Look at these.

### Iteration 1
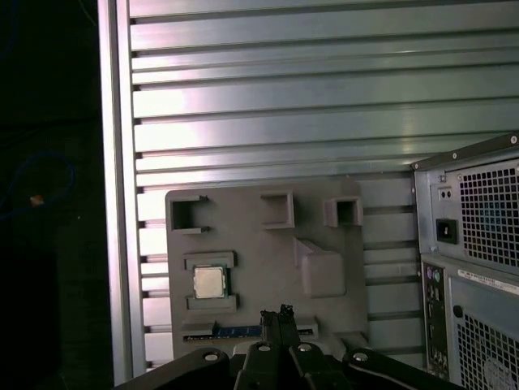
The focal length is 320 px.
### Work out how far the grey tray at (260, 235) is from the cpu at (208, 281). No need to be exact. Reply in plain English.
approx 7 centimetres

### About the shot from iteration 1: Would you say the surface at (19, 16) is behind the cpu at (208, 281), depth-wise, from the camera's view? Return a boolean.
True

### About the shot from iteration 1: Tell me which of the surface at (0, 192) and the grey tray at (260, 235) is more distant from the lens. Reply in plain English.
I think the surface at (0, 192).


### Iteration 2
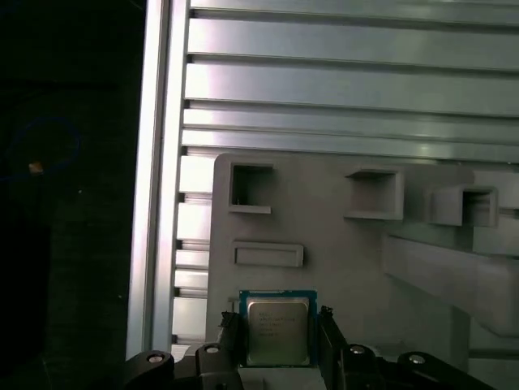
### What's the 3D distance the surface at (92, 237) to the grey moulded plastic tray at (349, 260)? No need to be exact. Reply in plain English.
approx 109 centimetres


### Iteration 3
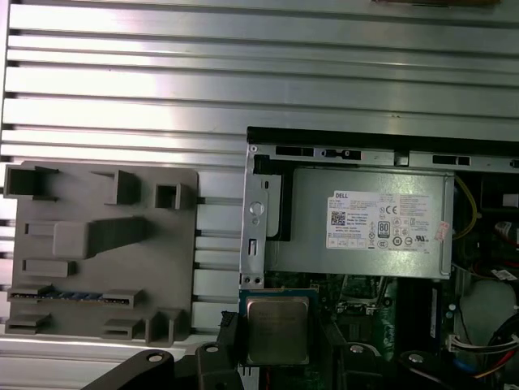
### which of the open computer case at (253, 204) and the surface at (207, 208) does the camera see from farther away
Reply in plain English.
The surface at (207, 208) is deeper.

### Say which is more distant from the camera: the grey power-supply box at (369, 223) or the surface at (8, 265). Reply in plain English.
The surface at (8, 265) is more distant.

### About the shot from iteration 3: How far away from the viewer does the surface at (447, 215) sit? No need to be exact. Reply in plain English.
I'd say 23 centimetres.

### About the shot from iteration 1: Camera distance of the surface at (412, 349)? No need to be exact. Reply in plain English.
I'd say 36 centimetres.


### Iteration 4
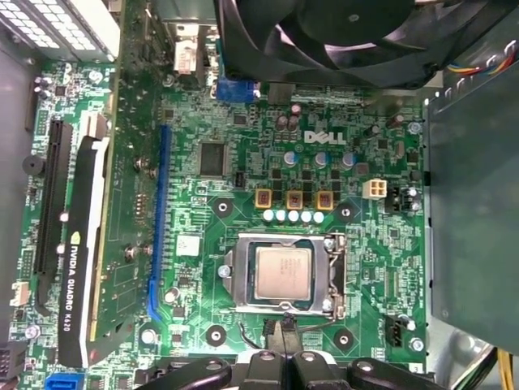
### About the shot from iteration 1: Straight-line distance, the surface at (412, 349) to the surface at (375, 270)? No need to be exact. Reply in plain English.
They're about 10 centimetres apart.

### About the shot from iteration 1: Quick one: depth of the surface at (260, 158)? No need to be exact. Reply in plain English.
I'd estimate 37 centimetres.


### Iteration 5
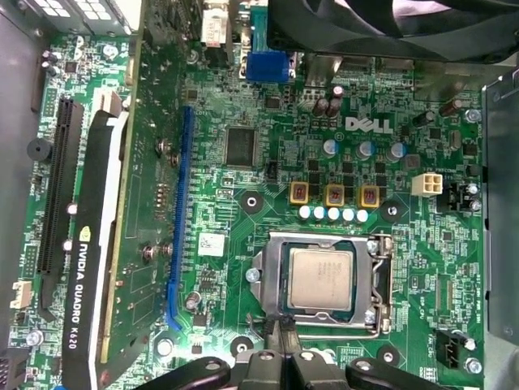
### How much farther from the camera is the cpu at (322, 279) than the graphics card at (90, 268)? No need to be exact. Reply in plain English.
By about 6 centimetres.

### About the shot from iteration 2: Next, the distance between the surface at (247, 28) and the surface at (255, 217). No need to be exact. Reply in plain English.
My estimate is 16 centimetres.

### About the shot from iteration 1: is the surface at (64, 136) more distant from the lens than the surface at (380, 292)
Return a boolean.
True

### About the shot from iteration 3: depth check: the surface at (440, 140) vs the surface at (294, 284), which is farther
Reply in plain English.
The surface at (294, 284).

